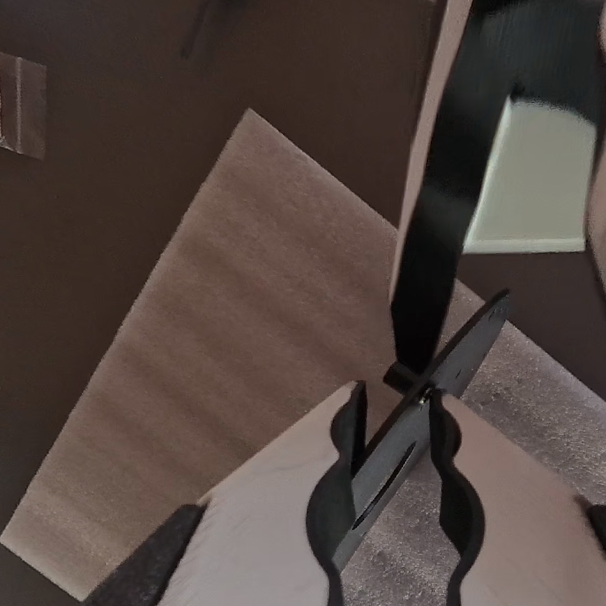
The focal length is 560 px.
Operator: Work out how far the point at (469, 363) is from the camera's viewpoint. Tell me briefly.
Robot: Measured from the camera, the point at (469, 363) is 182mm away.
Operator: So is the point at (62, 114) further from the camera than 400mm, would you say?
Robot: no
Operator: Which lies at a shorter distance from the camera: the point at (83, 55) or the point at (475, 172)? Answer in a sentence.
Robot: Between the point at (83, 55) and the point at (475, 172), the lens is nearest to the point at (475, 172).
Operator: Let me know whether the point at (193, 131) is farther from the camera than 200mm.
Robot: yes
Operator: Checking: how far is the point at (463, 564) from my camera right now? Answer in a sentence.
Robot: By my estimate, the point at (463, 564) is 75mm from the camera.
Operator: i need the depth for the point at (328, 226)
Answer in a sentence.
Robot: The image puts the point at (328, 226) at a depth of 279mm.
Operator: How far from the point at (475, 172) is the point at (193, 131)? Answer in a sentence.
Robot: Measured point to point, the point at (193, 131) and the point at (475, 172) are 184mm apart.
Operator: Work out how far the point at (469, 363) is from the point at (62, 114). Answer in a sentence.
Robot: The Euclidean distance from the point at (469, 363) to the point at (62, 114) measures 235mm.
